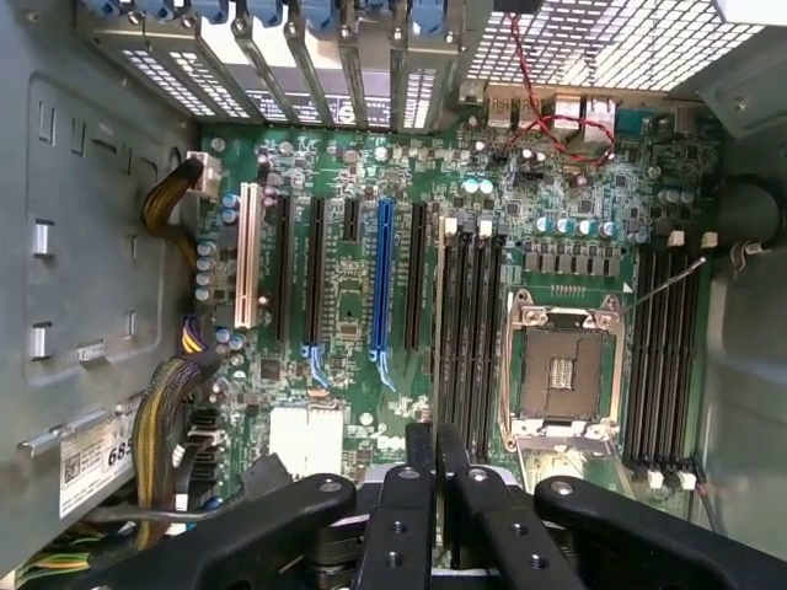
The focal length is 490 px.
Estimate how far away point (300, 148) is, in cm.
29.4
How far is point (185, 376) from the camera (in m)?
0.225
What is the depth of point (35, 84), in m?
0.168
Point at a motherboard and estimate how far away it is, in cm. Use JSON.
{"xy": [391, 282], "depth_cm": 29.9}
